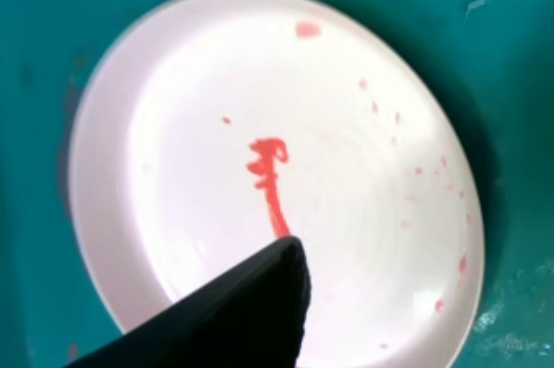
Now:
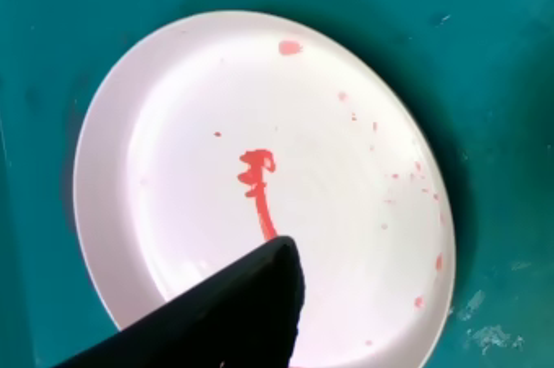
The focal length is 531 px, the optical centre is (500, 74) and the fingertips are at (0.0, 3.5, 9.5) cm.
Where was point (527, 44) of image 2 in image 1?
out of view
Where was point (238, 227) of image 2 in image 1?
[247, 219]
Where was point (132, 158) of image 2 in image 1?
[134, 143]
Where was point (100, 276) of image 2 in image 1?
[98, 270]
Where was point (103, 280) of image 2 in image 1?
[102, 275]
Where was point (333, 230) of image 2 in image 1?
[349, 227]
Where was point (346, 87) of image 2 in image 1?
[367, 74]
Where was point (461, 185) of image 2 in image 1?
[492, 181]
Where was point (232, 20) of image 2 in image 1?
out of view
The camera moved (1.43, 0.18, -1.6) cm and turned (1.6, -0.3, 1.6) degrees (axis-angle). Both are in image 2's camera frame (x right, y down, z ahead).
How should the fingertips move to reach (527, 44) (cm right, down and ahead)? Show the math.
In image 1: out of view, so can't triangulate
Depth: about 20.9 cm
Right of the camera = (x - centre x) * depth / focal length = (527 - 500) * 20.9 / 531 = 1.1 cm
Down from the camera = (y - centre y) * depth / focal length = (44 - 74) * 20.9 / 531 = -1.2 cm
Offset = (right, down, depth) - fingertips = (1.1, -1.2, 20.9) - (0.0, 3.5, 9.5) = (1.1, -4.7, 11.4) cm
If I closed now, would that point be between the fingertips? no
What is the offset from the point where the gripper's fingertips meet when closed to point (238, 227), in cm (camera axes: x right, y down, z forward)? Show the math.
In image 1: (247, 219)
Lens distortion: small
With the camera's turn undone = (247, 219) rotated by (-1.6, 0.3, -1.6) degrees = (253, 242)
Disparity in x = 253 - 238 = 15 px
Pixels from centre = 253 - 500 = -247 px
Depth = (focal length * move right - pixels from centre * move ahead) / disparity = (531 * 1.43 - (-247) * (-1.6)) / 15 = (759.33 - 395.2) / 15 = 364.13 / 15 = 24.3 cm
Right of the camera = (x - centre x) * depth / focal length = (238 - 500) * 24.3 / 531 = -12.0 cm
Down from the camera = (y - centre y) * depth / focal length = (227 - 74) * 24.3 / 531 = 7.0 cm
Offset = (right, down, depth) - fingertips = (-12.0, 7.0, 24.3) - (0.0, 3.5, 9.5) = (-12.0, 3.5, 14.8) cm
If I closed now, would that point be between the fingertips? no
